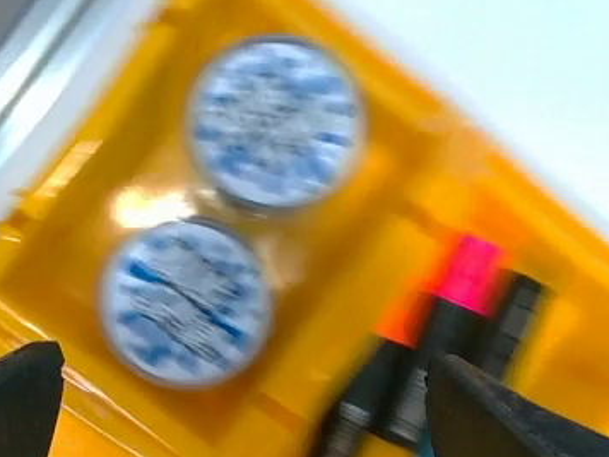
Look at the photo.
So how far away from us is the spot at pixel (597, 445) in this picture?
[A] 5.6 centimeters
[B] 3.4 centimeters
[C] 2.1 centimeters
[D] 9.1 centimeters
D
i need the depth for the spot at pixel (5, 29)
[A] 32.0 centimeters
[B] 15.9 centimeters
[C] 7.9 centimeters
A
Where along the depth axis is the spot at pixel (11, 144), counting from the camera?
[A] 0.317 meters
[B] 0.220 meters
A
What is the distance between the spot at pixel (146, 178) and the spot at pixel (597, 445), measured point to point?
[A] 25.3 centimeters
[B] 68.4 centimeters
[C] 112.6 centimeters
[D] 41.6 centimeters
A
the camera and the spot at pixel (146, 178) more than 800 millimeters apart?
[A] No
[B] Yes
A
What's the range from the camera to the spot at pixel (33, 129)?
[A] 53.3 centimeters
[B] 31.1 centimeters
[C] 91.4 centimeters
B
